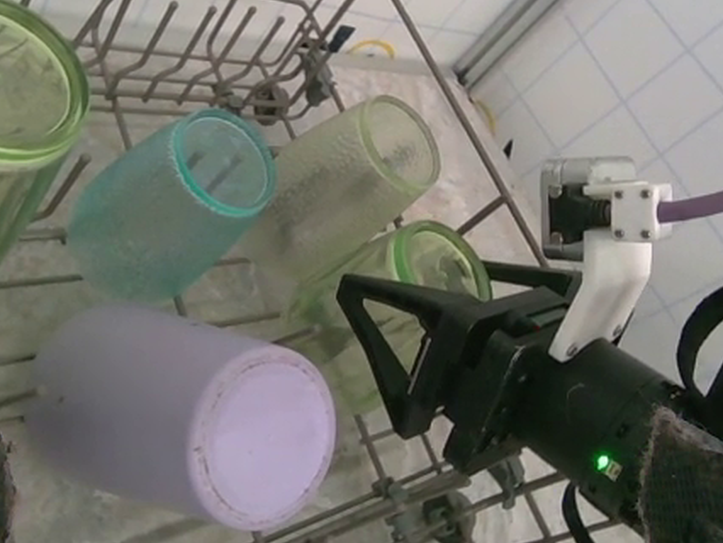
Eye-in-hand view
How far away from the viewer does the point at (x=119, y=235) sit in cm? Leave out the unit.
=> 30.4
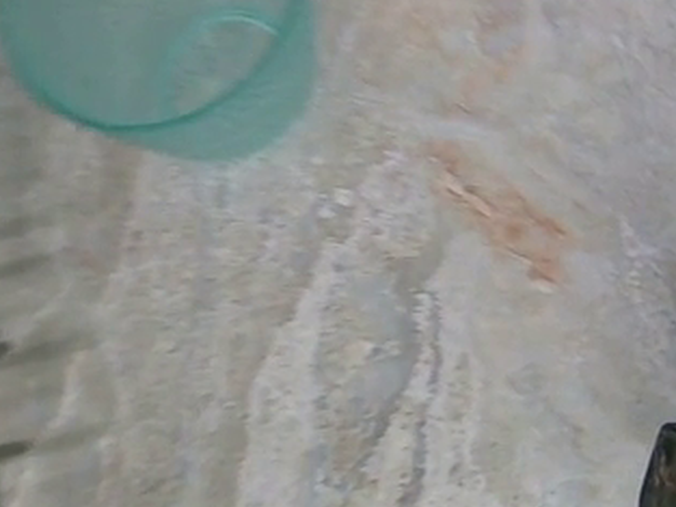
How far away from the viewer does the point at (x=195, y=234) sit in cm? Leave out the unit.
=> 28.0
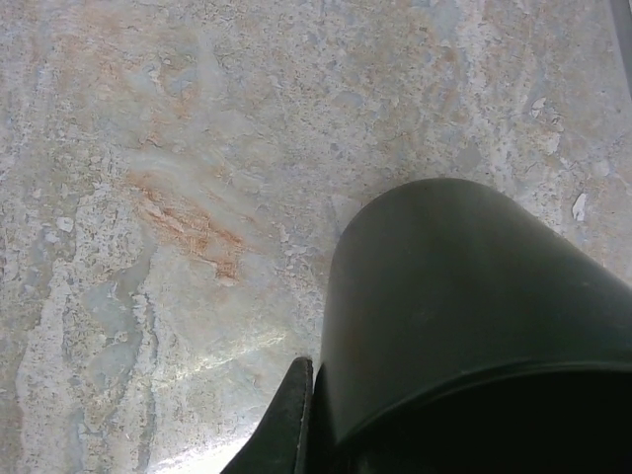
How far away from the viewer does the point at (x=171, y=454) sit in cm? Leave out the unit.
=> 16.5
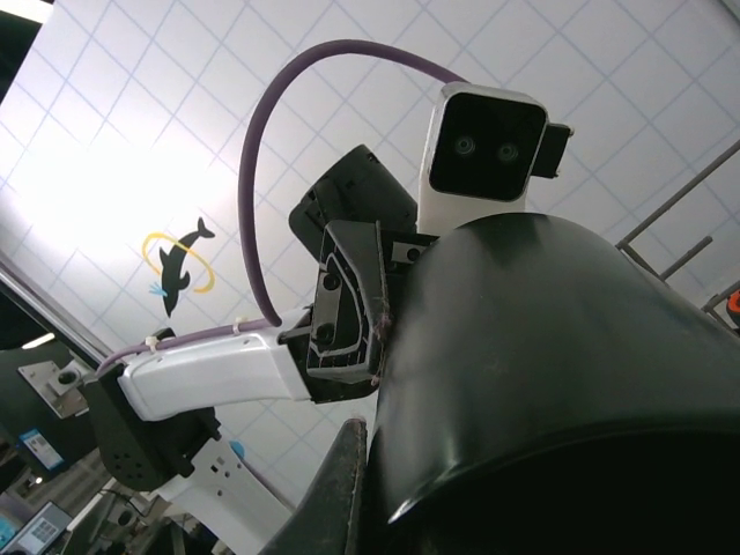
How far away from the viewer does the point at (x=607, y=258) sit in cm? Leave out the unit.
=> 9.6
